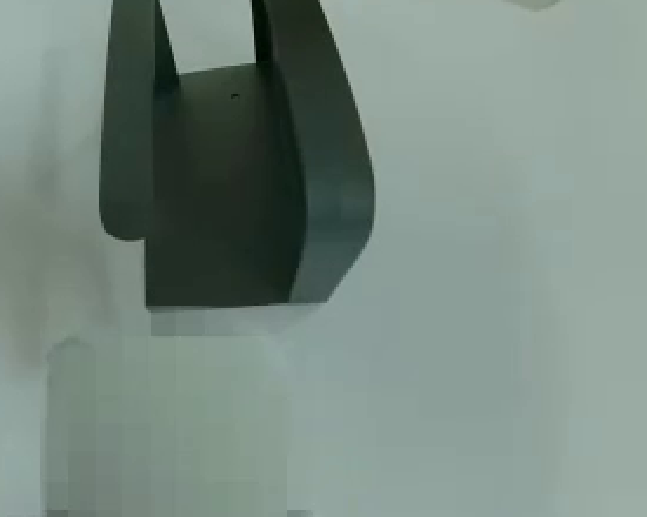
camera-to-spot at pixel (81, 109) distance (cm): 22.5
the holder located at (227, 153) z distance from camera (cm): 20.4
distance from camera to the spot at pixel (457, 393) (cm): 19.4
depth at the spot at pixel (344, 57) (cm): 26.6
